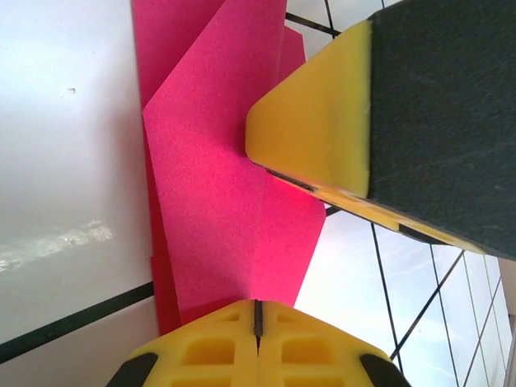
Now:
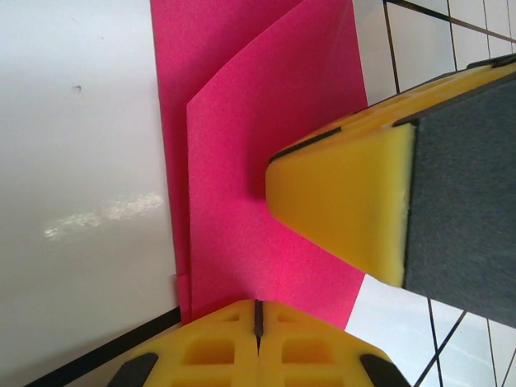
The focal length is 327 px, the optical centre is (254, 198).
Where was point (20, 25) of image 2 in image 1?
[28, 38]
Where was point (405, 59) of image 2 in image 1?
hidden
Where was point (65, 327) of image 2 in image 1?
[56, 288]
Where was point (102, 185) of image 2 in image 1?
[91, 170]
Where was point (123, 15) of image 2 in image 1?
[111, 35]
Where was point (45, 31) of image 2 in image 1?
[48, 44]
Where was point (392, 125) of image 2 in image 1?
moved
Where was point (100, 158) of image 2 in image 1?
[89, 147]
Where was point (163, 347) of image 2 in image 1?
on the gripper
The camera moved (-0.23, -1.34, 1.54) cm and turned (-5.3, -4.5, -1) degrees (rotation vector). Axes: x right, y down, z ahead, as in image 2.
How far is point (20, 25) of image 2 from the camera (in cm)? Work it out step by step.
In image 1: (28, 38)
Lens distortion: small
With the camera's turn undone = (28, 38) rotated by (5.3, 4.5, 1) degrees = (57, 4)
Shift in x = 57 - 20 = 37 px
Pixels from centre = 57 - 254 = -197 px
Depth = (focal length · move right - pixels from centre · move ahead) / shift = (327 · (-0.23) - (-197) · 1.54) / 37 = (-75.21 - (-303.38)) / 37 = 228.17 / 37 = 6.2 cm
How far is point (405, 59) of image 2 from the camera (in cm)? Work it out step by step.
In image 1: hidden, so can't triangulate
Depth by eye ≈ 17.8 cm
